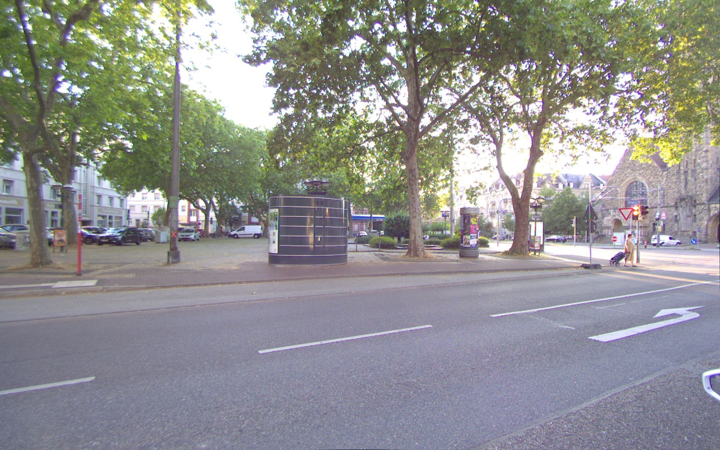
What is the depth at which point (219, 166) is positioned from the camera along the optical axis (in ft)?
128

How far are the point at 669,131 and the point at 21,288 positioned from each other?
3069 centimetres

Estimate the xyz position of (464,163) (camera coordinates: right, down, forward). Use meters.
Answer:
(8.34, -5.10, 30.38)

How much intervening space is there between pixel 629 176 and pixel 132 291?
89142 mm

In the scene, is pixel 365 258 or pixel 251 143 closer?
pixel 365 258

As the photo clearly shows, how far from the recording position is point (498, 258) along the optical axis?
18830 millimetres

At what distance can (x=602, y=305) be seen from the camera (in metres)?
7.69

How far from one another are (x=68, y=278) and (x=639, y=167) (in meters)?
88.2

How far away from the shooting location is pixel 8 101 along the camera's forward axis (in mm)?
11129

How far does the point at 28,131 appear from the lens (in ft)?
40.8

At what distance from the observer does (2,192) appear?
138ft

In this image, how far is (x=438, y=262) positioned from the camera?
16510 mm

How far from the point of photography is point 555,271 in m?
15.0

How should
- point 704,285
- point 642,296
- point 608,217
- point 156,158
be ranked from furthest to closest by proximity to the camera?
point 608,217 → point 156,158 → point 704,285 → point 642,296

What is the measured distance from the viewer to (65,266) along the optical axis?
41.4ft

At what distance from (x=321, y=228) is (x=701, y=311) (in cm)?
1128

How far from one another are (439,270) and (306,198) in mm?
6031

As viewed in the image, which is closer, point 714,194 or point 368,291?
point 368,291

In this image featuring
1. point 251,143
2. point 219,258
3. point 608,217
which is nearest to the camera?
point 219,258

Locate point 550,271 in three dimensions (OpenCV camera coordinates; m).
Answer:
(7.67, 1.71, 15.09)

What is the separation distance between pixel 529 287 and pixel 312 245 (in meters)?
8.00

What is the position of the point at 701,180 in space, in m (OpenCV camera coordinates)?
(55.54, -7.35, 60.57)

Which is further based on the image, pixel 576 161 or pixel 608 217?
pixel 608 217
